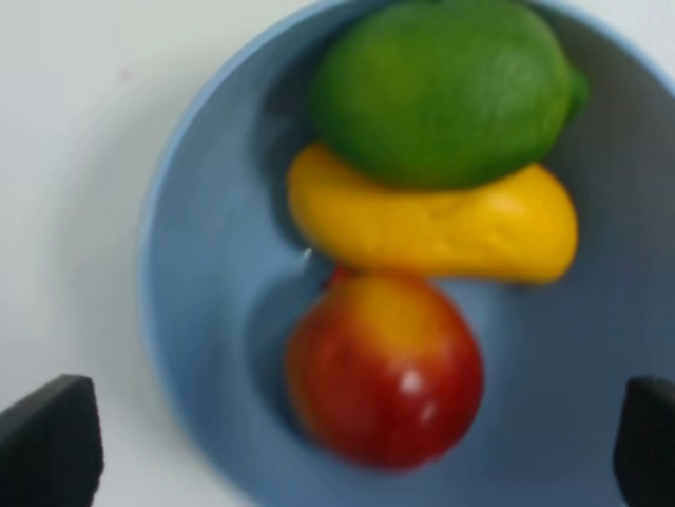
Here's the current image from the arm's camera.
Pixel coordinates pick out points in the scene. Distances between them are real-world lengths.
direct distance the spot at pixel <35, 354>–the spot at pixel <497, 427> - 20.3 cm
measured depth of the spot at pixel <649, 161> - 22.1 cm
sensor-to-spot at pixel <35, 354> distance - 28.7 cm
